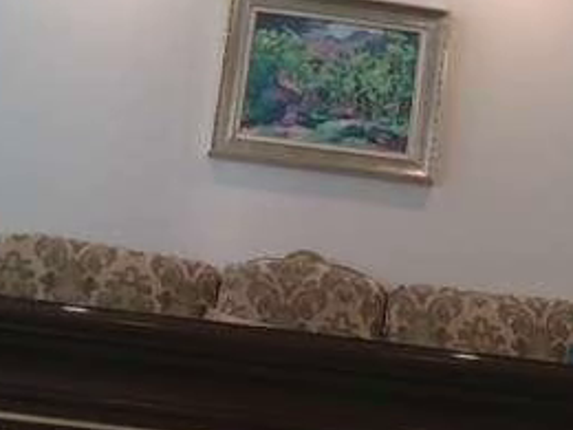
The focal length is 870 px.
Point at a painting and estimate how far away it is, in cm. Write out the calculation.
Location: (331, 82)
Edge pixels: (222, 69), (439, 97)
Apparent size = √((439 - 222)² + (97 - 69)²) = 219 px
Physical size ≈ 78.3 cm
Depth = focal length × physical size / apparent size = 870 × 78.3 / 219 = 311.1 cm
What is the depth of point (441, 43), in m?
3.13
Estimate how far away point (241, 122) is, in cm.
307.3
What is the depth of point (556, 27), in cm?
317.2
